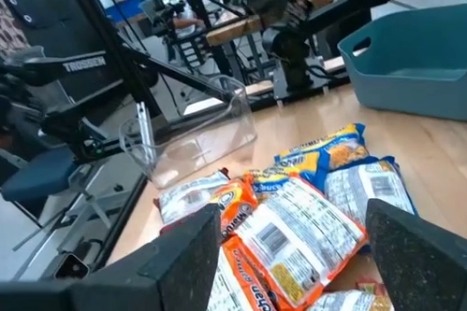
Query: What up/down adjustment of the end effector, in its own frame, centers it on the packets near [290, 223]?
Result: Move the gripper 0.109 metres down.
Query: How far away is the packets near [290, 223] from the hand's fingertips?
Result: The gap is 0.212 metres.
